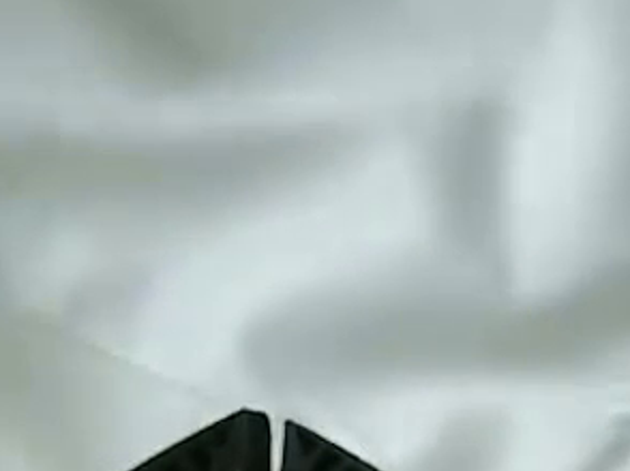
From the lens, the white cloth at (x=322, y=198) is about 182 millimetres away.
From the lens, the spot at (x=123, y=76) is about 176 millimetres away.
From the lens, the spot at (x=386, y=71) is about 175 millimetres away.
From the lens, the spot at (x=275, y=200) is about 182 millimetres away.
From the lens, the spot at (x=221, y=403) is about 194 millimetres away.
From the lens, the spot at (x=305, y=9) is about 172 millimetres away.
